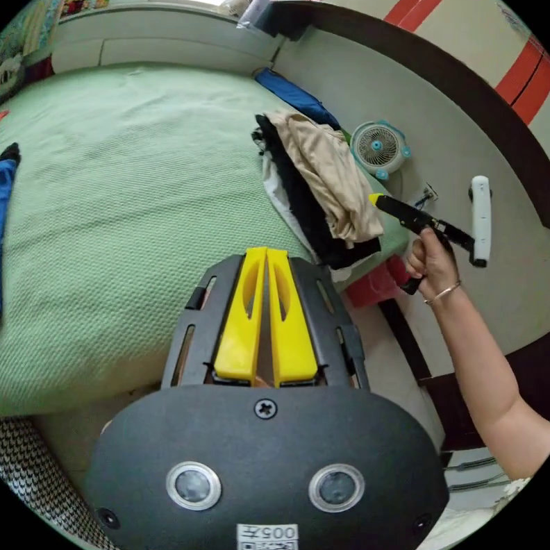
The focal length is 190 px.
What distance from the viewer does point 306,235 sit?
16.27 inches

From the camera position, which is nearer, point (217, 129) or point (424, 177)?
point (217, 129)

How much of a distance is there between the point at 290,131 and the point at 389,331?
144.9cm

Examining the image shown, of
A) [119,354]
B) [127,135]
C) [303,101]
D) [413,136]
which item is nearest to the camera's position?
[119,354]

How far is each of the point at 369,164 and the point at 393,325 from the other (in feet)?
3.69

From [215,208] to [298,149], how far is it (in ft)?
0.76

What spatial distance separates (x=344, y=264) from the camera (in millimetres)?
423

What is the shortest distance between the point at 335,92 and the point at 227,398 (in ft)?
5.26

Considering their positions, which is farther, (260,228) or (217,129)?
(217,129)

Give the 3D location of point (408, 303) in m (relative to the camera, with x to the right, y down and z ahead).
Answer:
(0.916, 0.211, 1.154)

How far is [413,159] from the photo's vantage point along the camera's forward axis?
819 mm

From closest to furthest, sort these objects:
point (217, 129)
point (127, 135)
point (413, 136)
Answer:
point (127, 135) → point (217, 129) → point (413, 136)

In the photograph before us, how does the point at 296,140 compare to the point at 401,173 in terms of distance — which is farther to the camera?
the point at 401,173

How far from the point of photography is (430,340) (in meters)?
1.08

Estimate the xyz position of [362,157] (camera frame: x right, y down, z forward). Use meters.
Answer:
(0.488, -0.640, 0.892)

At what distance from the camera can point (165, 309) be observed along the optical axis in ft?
0.88

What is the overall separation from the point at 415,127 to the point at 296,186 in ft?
3.32

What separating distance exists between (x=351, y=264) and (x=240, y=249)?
26.1cm

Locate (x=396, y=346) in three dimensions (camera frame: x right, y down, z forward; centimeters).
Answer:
(92.3, 55.8, 126.7)

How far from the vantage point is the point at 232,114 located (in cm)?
61.1

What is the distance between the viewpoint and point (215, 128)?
1.681 ft

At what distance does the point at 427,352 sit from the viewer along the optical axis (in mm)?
1114

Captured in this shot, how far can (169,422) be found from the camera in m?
0.04
